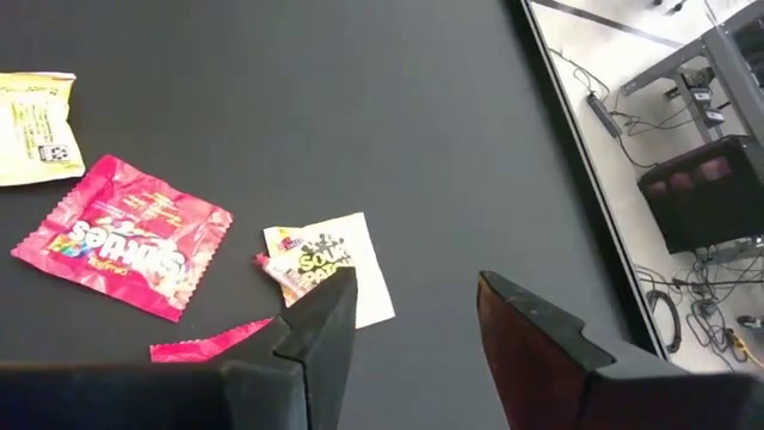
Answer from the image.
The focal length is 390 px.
### A scanner reads this picture one horizontal line at a time, beginning with the bottom line. Which of the red packet @ (128, 238) or the yellow Sour Patch packet @ (41, 157) does it reach first?
The red packet

### If an object at the centre and the yellow Sour Patch packet @ (41, 157) were listed from right to left, would the yellow Sour Patch packet @ (41, 157) be listed before or after the centre object?
After

### If this image loads line by line from the bottom up, which of the red packet @ (128, 238) or the yellow Sour Patch packet @ (41, 157) appears on screen first?
The red packet

